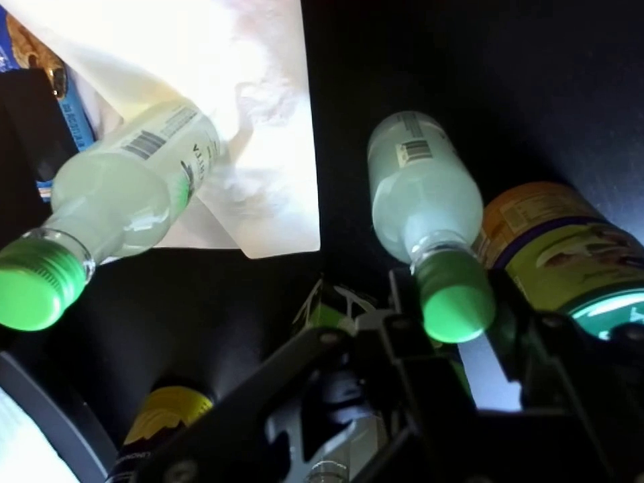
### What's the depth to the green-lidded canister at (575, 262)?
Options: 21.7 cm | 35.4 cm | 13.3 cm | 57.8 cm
21.7 cm

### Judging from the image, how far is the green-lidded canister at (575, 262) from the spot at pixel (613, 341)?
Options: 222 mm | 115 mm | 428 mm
115 mm

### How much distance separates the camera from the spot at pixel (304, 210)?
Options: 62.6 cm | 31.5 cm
31.5 cm

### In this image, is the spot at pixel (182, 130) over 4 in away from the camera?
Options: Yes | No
Yes

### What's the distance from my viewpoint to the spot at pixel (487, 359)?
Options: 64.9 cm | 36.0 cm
36.0 cm

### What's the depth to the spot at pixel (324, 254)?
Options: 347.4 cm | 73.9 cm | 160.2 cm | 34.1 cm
34.1 cm

